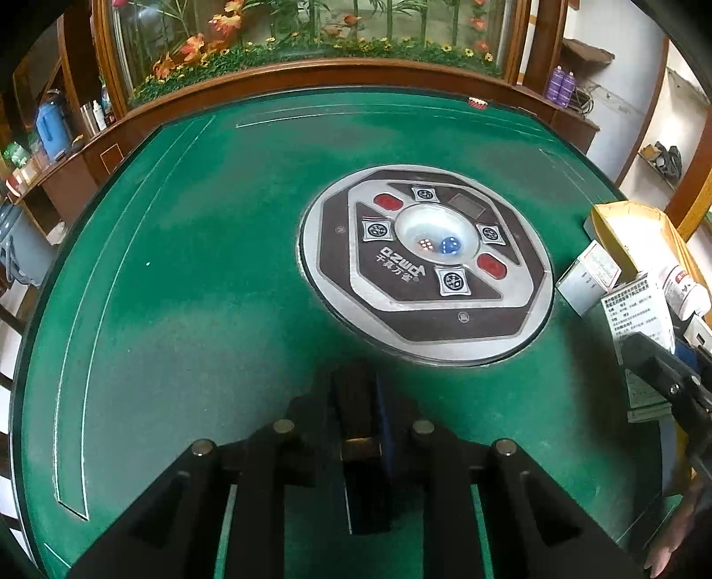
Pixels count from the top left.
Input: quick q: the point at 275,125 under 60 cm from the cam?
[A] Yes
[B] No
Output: A
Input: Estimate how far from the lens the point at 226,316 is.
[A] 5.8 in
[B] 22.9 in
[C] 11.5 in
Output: A
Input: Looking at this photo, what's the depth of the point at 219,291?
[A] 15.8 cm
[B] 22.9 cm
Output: A
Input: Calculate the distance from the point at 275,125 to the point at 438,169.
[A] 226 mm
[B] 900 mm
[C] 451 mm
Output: A
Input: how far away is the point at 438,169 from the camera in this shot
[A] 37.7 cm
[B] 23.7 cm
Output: B
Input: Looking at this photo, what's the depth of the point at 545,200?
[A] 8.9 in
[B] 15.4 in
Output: A
